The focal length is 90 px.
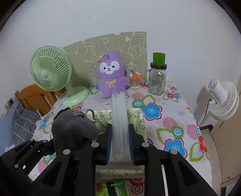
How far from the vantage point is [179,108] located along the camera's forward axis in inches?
12.81

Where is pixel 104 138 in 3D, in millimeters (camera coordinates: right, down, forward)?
(-17, 40, 87)

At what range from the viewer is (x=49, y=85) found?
1.003 feet

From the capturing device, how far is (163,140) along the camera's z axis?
23.7 cm

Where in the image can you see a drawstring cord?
(93,114)

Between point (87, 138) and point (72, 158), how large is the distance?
5.0 cm

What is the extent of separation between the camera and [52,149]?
87 millimetres

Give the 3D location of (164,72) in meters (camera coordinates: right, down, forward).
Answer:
(0.181, -0.105, 0.343)

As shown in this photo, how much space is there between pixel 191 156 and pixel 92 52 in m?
0.605

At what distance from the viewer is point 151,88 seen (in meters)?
0.399

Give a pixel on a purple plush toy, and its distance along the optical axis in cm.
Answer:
(112, 74), 39.6 cm

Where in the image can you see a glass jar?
(157,78)

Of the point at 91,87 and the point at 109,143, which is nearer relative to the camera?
the point at 109,143

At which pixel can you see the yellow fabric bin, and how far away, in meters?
(135,119), 0.239 meters

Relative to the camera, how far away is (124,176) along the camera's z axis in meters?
0.109

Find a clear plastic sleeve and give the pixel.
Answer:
(119, 118)

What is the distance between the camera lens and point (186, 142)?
8.29 inches

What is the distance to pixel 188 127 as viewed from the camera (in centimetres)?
24.9

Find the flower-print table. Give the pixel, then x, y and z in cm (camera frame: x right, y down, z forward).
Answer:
[173, 114], at (20.1, 6.1, 30.6)

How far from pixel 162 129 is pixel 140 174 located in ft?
0.629

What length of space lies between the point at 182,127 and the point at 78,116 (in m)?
0.317

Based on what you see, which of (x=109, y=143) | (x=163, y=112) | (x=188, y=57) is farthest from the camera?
(x=188, y=57)

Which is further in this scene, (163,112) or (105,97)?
(105,97)
